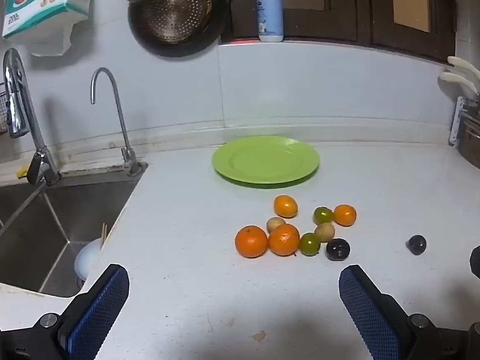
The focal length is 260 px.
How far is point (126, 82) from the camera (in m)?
0.543
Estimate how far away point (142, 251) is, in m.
0.334
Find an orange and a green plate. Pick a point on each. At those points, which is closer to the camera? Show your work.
Orange: pixel (252, 239), depth ≈ 30.2 cm
Green plate: pixel (263, 158), depth ≈ 53.4 cm
Comparison: 30.2 < 53.4
Closer to the camera: orange
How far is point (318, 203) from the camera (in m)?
0.399
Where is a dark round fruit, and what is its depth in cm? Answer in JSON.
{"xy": [337, 246], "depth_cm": 28.7}
